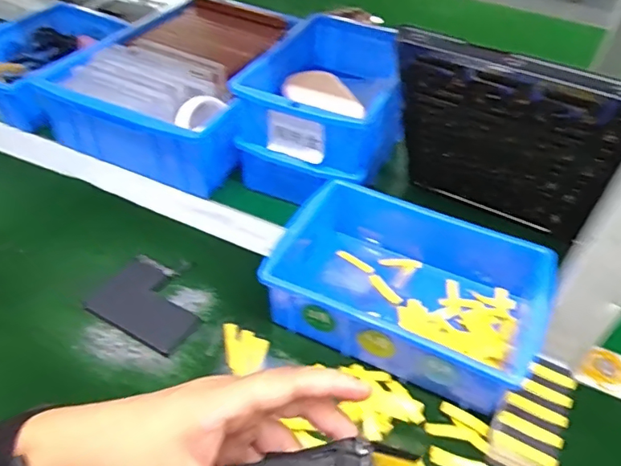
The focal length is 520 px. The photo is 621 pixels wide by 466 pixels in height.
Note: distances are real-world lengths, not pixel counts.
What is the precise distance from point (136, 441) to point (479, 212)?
0.418 meters

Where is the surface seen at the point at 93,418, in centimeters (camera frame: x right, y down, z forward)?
(-10.9, 9.4, 26.5)

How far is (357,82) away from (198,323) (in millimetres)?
338

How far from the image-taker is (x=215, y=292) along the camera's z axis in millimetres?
451

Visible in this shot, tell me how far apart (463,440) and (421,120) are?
0.256m

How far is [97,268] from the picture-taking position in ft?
1.495

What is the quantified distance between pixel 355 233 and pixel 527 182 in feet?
0.544

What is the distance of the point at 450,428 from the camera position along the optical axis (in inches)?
14.39

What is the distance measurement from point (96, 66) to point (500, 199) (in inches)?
17.82

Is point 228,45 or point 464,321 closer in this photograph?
point 464,321

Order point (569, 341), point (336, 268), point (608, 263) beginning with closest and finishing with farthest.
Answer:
point (608, 263), point (569, 341), point (336, 268)

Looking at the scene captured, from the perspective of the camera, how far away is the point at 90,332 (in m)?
0.413

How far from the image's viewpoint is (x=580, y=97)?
0.322m

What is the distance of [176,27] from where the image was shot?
67.4cm

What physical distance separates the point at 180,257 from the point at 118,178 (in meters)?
0.147

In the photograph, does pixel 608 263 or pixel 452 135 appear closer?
pixel 608 263

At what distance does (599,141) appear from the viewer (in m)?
0.357

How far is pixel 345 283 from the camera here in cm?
45.4

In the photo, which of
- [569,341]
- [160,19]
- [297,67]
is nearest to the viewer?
[569,341]

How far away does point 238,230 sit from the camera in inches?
20.52

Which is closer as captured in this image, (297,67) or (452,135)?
(452,135)

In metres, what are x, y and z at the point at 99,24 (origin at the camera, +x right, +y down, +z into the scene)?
(-0.289, -0.285, 0.719)

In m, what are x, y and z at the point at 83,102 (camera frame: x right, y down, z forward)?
(-0.218, -0.125, 0.505)
